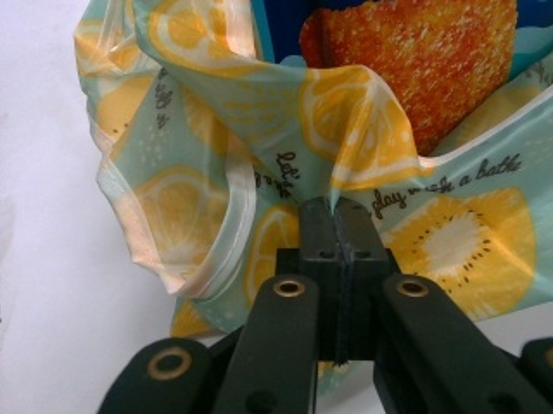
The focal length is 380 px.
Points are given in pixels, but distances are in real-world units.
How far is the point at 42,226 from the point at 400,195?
7.13 inches

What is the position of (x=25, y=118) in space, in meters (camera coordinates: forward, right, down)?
(0.240, -0.158, -0.056)

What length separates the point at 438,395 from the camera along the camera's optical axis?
5.1cm

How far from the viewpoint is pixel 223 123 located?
9.5 centimetres

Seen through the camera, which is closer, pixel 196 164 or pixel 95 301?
pixel 196 164

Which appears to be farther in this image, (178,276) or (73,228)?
(73,228)

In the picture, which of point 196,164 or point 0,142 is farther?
point 0,142

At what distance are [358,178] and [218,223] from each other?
0.040 m

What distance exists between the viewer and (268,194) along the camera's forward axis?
107mm

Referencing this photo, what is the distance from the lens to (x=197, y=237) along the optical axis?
10.6 centimetres

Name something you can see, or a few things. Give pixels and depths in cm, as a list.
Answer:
- lemon-print bag (458, 233): 11.9 cm

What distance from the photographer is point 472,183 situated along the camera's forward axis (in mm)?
123

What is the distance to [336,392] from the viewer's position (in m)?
0.144

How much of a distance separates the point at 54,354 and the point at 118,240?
0.181 ft

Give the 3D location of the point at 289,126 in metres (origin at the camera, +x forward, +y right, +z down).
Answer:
(0.094, 0.003, -0.020)

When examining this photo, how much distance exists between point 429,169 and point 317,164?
0.096ft

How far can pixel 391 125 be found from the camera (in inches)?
3.68

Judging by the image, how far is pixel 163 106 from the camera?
0.331 ft
